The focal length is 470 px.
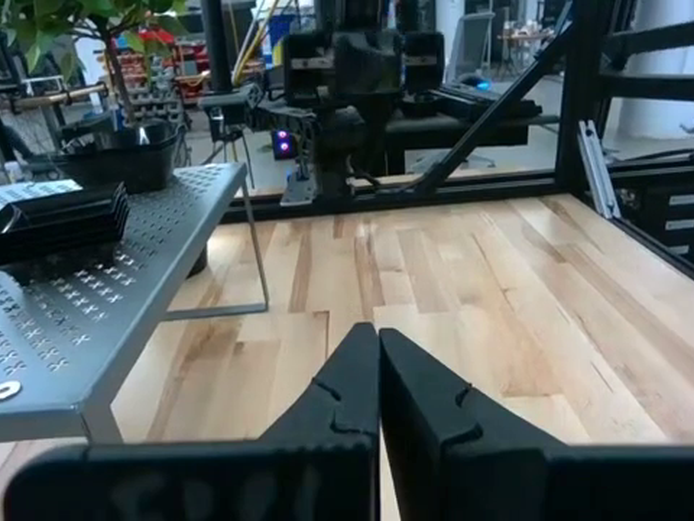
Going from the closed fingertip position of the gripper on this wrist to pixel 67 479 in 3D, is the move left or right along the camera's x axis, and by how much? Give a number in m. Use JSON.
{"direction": "left", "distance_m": 0.030}

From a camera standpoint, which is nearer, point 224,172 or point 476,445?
point 476,445

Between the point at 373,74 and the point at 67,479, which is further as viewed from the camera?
the point at 373,74

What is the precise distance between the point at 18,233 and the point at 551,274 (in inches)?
19.30

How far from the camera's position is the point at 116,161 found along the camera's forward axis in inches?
14.35

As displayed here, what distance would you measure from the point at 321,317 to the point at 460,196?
14.21 inches

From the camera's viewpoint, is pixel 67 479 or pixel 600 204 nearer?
pixel 67 479

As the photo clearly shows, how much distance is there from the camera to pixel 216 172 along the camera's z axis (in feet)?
1.400

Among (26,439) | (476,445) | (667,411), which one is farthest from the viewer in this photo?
(667,411)

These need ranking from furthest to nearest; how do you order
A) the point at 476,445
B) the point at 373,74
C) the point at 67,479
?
the point at 373,74 > the point at 476,445 > the point at 67,479

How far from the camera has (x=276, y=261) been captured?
612 mm

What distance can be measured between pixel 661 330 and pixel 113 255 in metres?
0.449

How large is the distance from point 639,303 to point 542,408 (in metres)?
0.190

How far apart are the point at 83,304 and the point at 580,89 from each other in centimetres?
67.5

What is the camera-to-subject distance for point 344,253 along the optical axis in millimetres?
611

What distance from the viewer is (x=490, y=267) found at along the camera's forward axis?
547 mm

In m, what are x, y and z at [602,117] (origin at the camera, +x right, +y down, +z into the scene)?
(0.367, -0.205, 0.677)

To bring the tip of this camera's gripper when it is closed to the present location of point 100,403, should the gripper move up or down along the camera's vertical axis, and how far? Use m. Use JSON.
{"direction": "down", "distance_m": 0.033}

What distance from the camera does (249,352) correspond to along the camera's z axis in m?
0.442

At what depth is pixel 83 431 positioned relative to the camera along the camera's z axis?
0.164 metres

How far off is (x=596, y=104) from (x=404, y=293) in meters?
0.412

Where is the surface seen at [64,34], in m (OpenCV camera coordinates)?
(-0.267, -0.214, 0.435)

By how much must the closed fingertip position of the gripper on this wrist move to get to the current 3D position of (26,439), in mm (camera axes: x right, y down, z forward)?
(-124, 44, 55)

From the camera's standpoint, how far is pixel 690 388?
35.3 centimetres

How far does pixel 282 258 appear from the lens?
614mm

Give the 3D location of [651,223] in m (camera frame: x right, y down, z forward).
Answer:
(0.429, -0.052, 0.663)

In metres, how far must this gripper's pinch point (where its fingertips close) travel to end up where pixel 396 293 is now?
0.409
